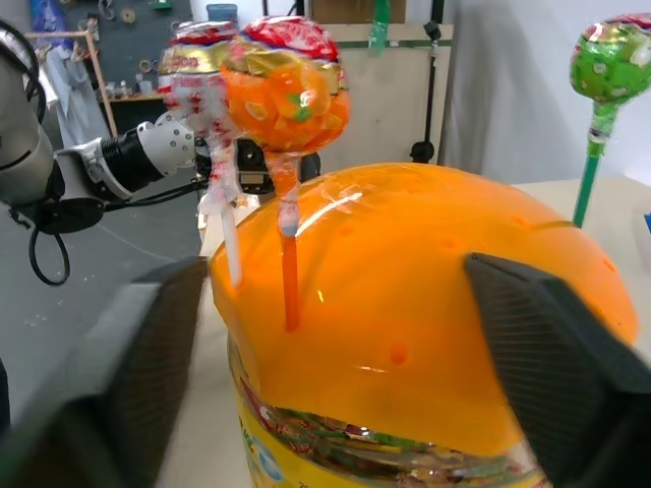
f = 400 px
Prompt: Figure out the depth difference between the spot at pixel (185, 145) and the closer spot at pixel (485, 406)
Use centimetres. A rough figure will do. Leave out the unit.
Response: 31

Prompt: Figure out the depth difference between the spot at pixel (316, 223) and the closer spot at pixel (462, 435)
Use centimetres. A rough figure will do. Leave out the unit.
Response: 4

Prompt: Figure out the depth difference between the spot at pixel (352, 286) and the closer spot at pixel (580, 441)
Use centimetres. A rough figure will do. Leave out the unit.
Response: 4

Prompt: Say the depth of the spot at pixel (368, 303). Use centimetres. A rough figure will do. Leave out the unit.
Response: 11

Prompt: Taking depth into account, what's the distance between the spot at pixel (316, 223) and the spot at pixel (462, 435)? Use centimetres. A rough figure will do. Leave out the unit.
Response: 7

